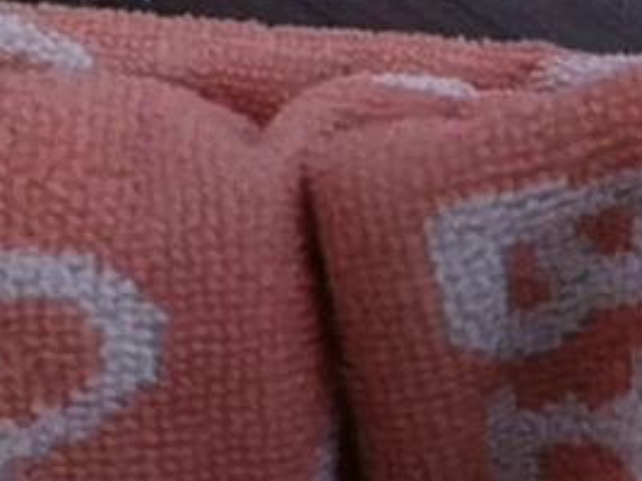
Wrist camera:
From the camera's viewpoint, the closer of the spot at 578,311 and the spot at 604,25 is the spot at 578,311.
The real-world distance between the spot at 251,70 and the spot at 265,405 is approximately 3.6cm.
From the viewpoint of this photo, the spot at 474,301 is 7.0cm away.
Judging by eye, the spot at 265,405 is 7.4cm from the camera.
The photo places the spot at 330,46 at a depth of 9.1cm.
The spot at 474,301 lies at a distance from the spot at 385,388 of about 1.2cm.
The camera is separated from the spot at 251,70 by 8.8cm.
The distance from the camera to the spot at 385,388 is 7.4cm.
